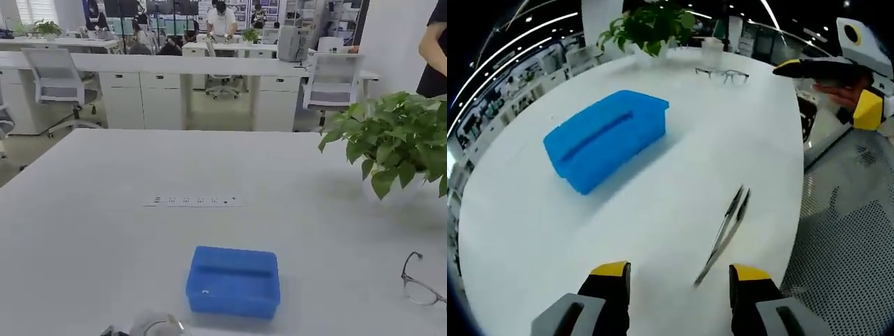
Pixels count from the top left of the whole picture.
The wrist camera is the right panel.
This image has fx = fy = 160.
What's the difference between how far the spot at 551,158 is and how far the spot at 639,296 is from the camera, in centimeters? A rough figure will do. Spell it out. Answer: six centimetres
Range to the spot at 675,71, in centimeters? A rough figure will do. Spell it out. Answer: fifty centimetres
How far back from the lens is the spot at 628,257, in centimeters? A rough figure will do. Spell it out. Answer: thirteen centimetres
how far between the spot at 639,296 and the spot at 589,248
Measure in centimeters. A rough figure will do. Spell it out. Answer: seven centimetres
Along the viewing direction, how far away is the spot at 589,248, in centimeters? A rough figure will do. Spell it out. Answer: fourteen centimetres
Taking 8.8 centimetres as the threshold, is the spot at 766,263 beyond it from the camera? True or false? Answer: true
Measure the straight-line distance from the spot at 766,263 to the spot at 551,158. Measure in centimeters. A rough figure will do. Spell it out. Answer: twenty-eight centimetres
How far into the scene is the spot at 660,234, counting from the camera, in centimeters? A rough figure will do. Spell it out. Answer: fifteen centimetres
